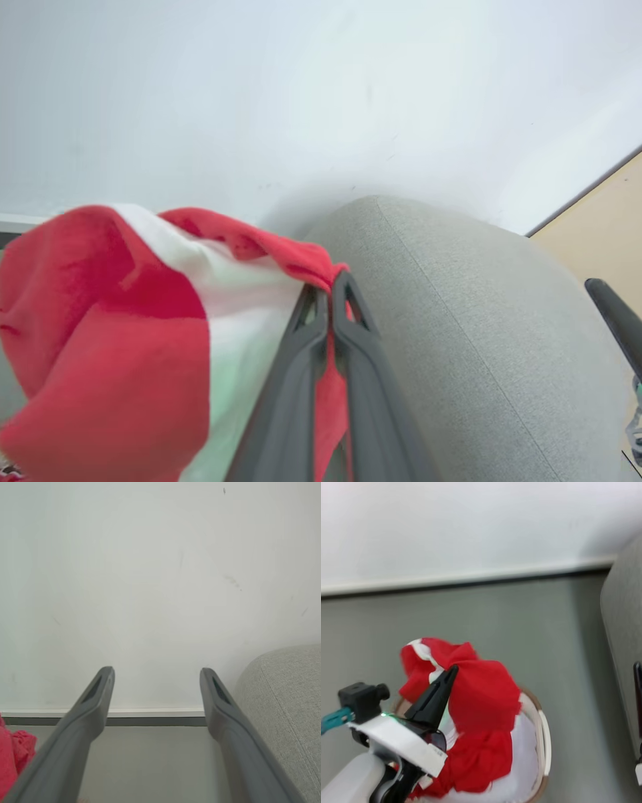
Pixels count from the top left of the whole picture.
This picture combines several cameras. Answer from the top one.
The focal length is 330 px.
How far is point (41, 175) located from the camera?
420mm

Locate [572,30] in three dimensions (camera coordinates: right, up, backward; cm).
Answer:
(50.0, 41.8, -63.6)

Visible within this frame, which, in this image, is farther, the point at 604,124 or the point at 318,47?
the point at 604,124

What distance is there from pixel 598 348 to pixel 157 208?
806 mm

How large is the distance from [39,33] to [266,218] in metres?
0.433

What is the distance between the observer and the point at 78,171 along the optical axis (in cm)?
43.9

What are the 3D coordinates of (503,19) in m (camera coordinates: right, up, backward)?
(0.309, 0.374, -0.551)

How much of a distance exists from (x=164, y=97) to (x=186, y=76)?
1.55 inches

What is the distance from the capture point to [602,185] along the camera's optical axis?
4.280ft

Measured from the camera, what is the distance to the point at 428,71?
57.1 cm

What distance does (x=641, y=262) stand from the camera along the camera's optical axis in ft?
3.906

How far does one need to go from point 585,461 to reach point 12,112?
0.777 meters

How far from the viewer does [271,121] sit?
0.514 meters

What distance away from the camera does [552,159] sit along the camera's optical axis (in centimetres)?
105.9

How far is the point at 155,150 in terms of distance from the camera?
468 millimetres

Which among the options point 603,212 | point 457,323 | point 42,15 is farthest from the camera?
point 603,212

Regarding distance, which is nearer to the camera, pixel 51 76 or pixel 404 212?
pixel 51 76

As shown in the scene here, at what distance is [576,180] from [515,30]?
104.3 centimetres

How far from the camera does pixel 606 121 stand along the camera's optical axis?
1012mm

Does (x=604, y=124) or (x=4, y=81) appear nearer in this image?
(x=4, y=81)

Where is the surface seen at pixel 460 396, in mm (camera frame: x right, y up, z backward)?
(173, -193, -392)

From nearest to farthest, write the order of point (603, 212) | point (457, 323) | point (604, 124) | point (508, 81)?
point (457, 323) → point (508, 81) → point (604, 124) → point (603, 212)

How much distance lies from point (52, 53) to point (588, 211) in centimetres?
171.0
